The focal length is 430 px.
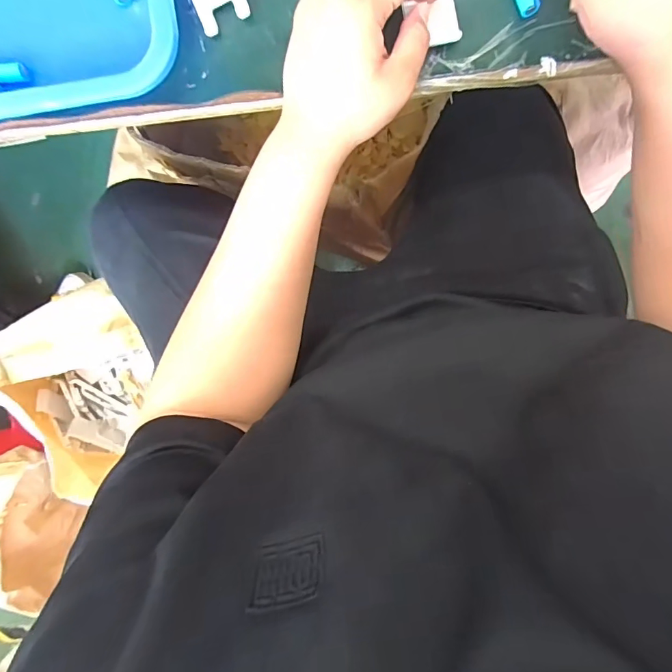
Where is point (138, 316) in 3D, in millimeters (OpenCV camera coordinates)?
(-231, -24, 521)

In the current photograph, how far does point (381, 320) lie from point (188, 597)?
25.1 cm

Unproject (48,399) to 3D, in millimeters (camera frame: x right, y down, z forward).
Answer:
(-460, 100, 722)

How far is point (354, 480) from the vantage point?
242 millimetres

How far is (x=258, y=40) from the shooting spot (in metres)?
0.342

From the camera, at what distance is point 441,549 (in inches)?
7.75

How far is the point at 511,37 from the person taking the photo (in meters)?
0.314

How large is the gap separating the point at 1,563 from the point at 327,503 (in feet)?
2.806

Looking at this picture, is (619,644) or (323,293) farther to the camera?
(323,293)

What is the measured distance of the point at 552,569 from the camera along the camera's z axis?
0.179 meters

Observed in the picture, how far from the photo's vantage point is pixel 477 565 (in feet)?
0.615

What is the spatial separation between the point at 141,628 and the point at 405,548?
11.7 centimetres

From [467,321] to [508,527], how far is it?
175 millimetres

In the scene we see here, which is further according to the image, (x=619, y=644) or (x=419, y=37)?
(x=419, y=37)

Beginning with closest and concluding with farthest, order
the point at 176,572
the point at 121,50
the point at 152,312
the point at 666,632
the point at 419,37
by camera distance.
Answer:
the point at 666,632
the point at 176,572
the point at 419,37
the point at 121,50
the point at 152,312

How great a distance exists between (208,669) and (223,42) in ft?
1.340

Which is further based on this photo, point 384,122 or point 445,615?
point 384,122

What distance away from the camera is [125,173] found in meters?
0.918

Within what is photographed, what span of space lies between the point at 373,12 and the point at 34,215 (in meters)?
1.200

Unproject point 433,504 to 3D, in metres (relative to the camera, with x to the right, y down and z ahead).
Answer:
(0.051, 0.087, 0.220)

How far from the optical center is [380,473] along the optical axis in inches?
9.73

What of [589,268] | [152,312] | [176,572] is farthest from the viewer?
[152,312]

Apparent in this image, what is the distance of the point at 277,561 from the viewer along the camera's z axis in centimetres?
21.0
